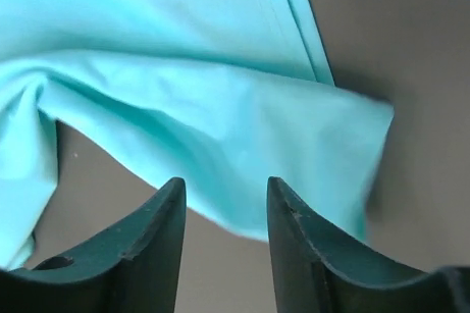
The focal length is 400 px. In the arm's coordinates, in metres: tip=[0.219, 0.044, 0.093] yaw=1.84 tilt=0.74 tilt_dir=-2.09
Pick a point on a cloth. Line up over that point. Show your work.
Cloth: at (135, 12)
Going straight down, the gripper lands at: (303, 126)
Offset right in the image ≈ -0.119 m
Offset up in the image ≈ 0.049 m
Image right, in the arm's axes = (cos(yaw), sin(yaw)) = (cos(1.84), sin(1.84)) = (-0.266, 0.964)
Image up, in the arm's axes = (-sin(yaw), cos(yaw)) = (-0.964, -0.266)
Move = offset right × image right + offset up × image up = -0.119 × (-0.266, 0.964) + 0.049 × (-0.964, -0.266) = (-0.016, -0.128) m
New position = tip + move = (0.219, 0.044) + (-0.016, -0.128) = (0.203, -0.084) m
Length of the move = √((-0.016)² + (-0.128)²) = 0.129 m
Lined up already (within 0.02 m)? 0.129 ≥ 0.02, so no
